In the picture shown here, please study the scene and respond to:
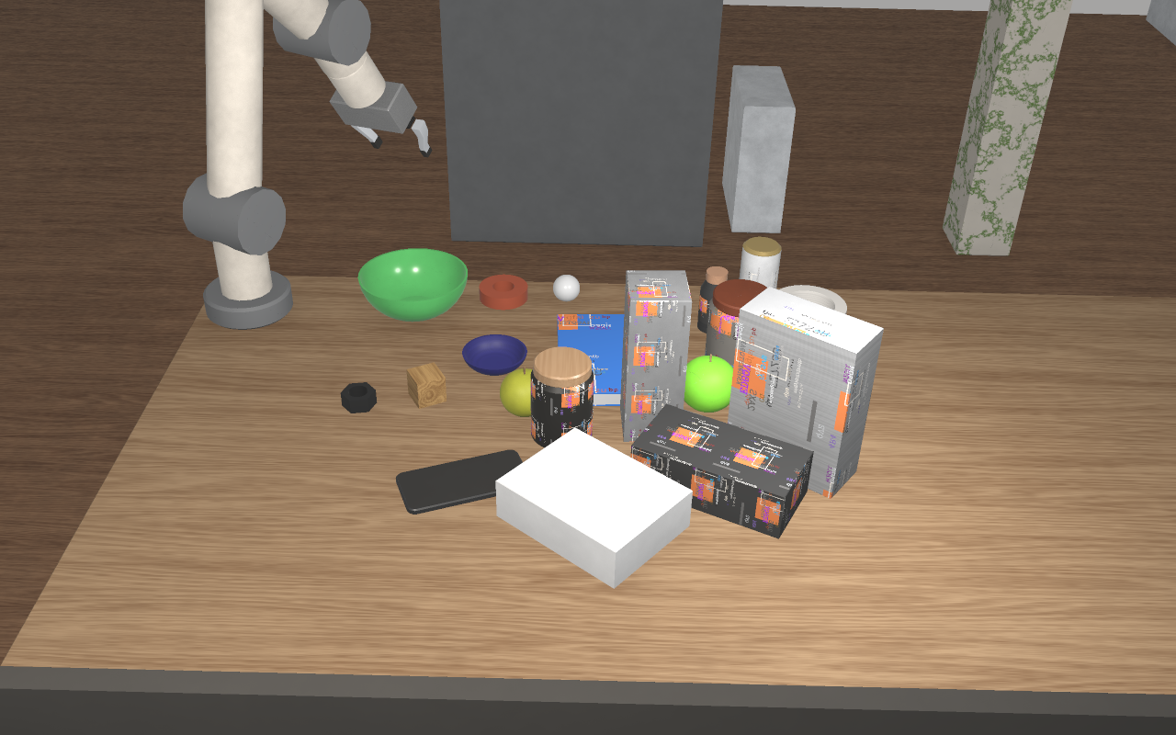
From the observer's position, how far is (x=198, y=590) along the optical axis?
3.990 feet

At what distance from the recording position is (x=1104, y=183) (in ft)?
13.475

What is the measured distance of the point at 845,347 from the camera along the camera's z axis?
1253mm

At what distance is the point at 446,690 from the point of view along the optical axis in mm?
812

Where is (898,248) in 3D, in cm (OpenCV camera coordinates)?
(97.7, -37.5, 366.5)

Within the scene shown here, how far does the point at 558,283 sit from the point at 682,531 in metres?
0.523

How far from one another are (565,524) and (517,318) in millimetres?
508

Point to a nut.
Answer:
(358, 397)

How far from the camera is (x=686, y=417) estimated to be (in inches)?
54.47

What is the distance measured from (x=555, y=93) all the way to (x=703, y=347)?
75.59 inches

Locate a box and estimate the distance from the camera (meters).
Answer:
[653, 346], 1.365 meters

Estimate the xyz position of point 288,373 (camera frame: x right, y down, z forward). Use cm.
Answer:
(-40.0, 0.8, 155.2)

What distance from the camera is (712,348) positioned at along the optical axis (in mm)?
1556

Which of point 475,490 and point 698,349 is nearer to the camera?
point 475,490

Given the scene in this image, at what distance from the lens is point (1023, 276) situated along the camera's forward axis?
3533mm

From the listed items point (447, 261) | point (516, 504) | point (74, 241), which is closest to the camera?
point (516, 504)

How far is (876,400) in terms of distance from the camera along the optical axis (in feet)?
5.016

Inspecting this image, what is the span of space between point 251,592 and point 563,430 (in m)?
0.403

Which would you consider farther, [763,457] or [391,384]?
[391,384]
